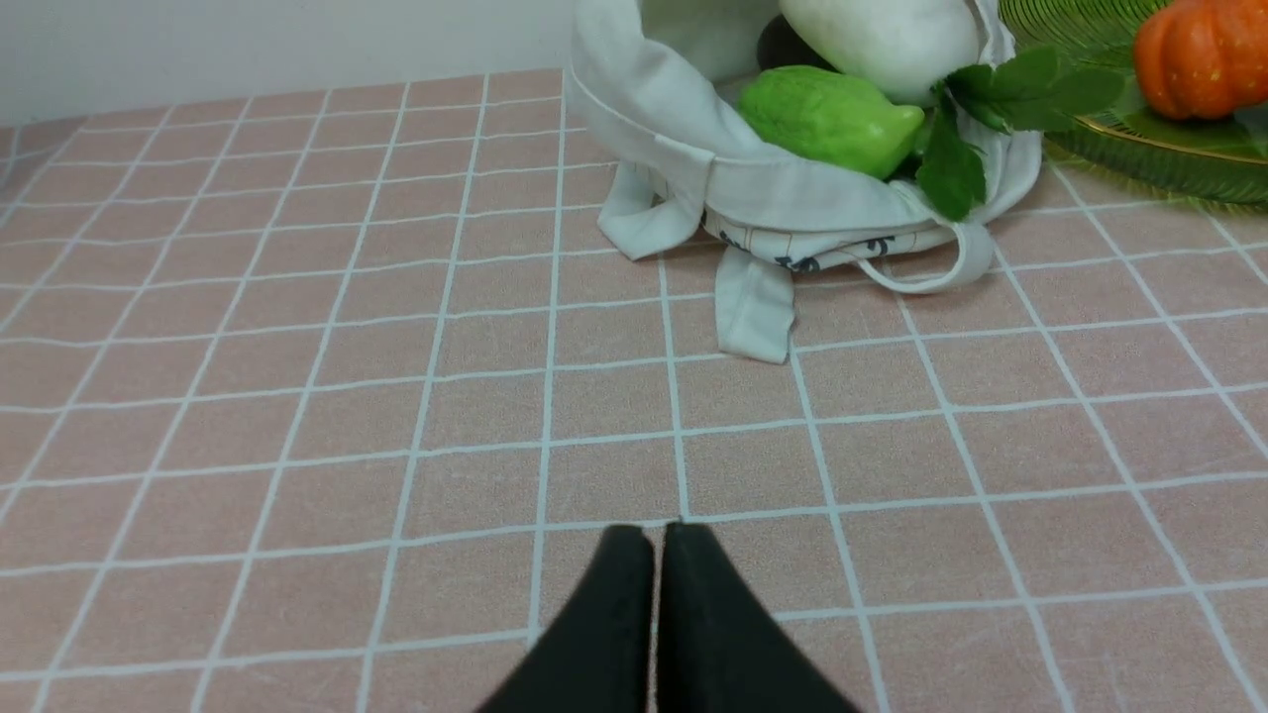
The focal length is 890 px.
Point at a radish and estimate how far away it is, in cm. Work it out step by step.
Location: (896, 43)
Opposite edges: (818, 53), (979, 53)
Apparent size = 979 − 818 = 161 px
Real size ≈ 6.5 cm
Depth = focal length × real size ÷ apparent size = 890 × 6.5 ÷ 161 = 35.9 cm
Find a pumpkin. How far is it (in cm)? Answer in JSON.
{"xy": [1200, 50], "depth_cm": 38.2}
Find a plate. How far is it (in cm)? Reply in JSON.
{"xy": [1200, 159], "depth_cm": 36.0}
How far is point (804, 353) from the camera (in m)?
0.341
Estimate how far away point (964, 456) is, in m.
0.300
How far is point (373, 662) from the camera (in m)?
0.254
